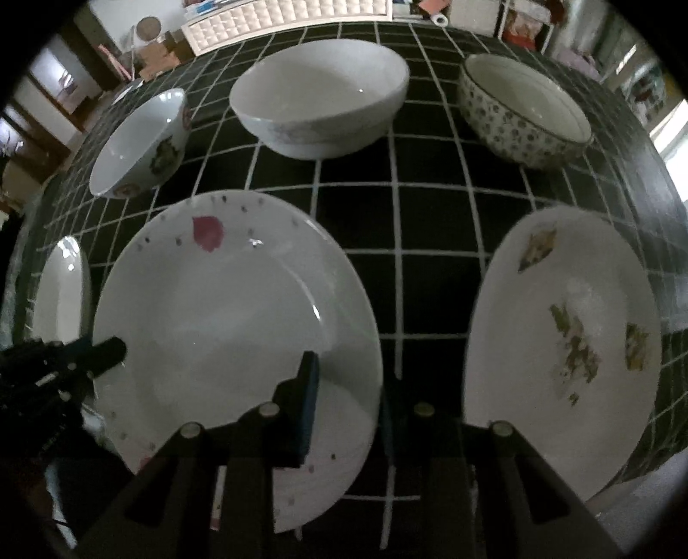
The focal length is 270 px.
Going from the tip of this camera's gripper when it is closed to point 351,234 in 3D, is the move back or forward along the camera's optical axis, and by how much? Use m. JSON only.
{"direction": "forward", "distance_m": 0.022}

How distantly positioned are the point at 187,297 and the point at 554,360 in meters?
0.22

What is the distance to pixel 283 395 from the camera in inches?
3.48

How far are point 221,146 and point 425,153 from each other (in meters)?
0.17

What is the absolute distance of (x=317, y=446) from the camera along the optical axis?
111mm

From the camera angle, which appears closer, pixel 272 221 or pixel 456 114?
pixel 272 221

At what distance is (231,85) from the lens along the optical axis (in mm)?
209

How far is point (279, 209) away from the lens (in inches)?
4.79

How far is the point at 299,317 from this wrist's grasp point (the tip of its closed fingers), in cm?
3.4

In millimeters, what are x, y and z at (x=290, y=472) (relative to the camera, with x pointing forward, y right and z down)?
(107, -28, 90)

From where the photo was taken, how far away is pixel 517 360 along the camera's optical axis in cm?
11.7

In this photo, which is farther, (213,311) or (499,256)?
(213,311)

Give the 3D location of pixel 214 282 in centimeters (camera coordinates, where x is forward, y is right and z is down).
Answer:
(13.9, -7.7, -0.5)

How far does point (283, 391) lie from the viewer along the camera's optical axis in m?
0.09

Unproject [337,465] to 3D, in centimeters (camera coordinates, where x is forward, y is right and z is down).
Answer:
(9.9, -0.4, 7.8)

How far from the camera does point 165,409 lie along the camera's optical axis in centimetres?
12.3

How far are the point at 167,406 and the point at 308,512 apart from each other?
10.5cm

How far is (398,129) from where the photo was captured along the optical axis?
16.8cm

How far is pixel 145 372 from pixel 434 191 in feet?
0.72

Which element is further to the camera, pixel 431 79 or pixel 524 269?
pixel 431 79

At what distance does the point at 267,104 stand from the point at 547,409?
261 mm

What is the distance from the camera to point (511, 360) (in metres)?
0.12

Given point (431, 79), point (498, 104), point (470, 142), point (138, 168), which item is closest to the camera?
point (498, 104)

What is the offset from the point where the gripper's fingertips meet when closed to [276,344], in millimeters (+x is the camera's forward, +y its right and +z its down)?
(2, -37, -9)

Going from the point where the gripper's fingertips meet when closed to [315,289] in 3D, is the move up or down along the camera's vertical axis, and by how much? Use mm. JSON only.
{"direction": "up", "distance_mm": 38}

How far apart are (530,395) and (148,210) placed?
313 mm

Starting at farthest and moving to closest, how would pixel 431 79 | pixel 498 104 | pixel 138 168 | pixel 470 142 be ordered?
1. pixel 431 79
2. pixel 470 142
3. pixel 138 168
4. pixel 498 104
